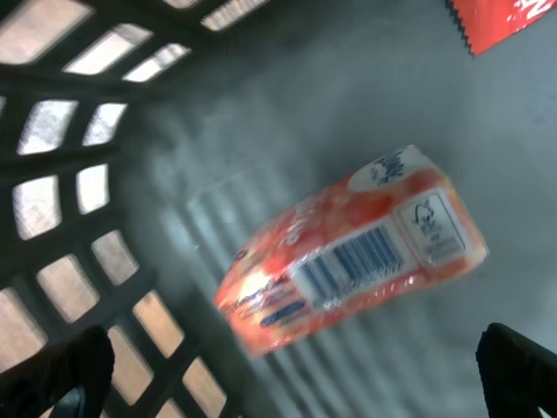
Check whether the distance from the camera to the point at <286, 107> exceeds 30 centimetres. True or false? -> false
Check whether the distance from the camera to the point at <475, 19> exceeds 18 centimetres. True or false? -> false
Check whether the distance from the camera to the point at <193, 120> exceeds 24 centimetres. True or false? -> false
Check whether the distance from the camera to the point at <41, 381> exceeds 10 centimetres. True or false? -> false
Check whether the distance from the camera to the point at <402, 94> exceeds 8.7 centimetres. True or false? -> true
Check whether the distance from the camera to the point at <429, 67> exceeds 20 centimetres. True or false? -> false
